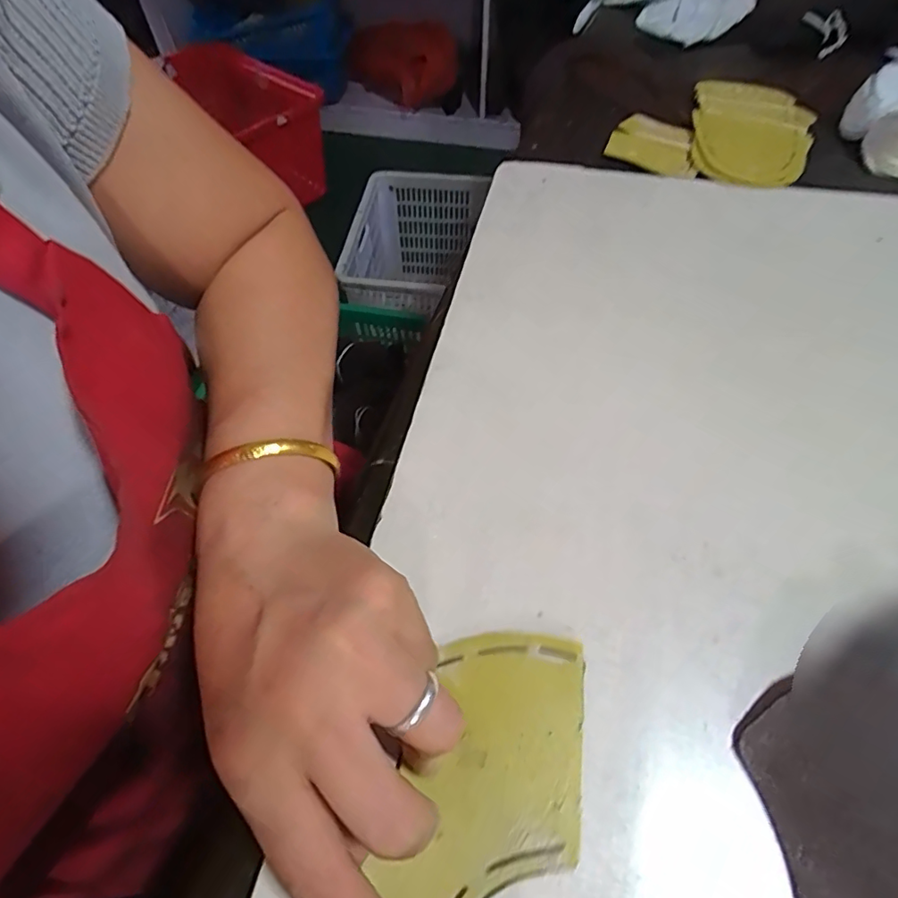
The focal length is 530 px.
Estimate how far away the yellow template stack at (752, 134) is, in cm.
48.1
